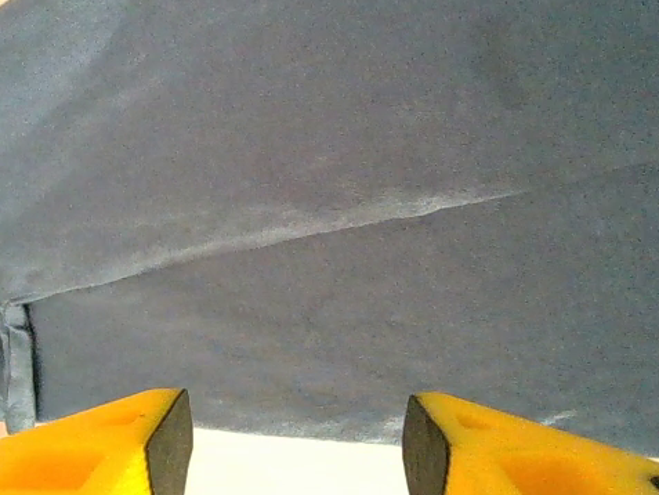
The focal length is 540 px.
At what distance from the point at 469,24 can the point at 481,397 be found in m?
0.12

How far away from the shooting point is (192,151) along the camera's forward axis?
0.20 meters

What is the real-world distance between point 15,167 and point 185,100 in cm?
10.9

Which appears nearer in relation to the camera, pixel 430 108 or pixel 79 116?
pixel 430 108

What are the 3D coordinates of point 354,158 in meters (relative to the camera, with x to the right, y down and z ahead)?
(0.008, -0.028, 0.172)

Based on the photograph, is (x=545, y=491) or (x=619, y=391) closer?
(x=545, y=491)

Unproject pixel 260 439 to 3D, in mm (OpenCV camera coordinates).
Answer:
(-32, 87, 250)

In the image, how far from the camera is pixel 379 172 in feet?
0.56

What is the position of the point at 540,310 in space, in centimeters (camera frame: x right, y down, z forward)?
(6.3, 1.9, 16.9)

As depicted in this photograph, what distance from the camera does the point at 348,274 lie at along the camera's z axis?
192 millimetres

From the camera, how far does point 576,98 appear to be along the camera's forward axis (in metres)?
0.14

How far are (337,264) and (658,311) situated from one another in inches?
3.76

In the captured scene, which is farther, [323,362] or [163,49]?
[323,362]

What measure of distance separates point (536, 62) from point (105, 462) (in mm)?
133

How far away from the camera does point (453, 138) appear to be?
0.517ft

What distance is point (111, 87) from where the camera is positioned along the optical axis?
0.20 m

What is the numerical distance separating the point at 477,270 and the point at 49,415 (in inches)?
11.06

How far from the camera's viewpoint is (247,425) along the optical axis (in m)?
0.25

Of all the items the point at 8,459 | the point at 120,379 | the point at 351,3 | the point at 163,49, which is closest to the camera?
the point at 8,459

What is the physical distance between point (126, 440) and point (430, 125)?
0.396ft

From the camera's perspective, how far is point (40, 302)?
27.7 cm

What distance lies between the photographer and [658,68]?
5.18 inches

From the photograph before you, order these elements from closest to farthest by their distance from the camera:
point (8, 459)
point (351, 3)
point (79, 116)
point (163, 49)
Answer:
point (8, 459)
point (351, 3)
point (163, 49)
point (79, 116)
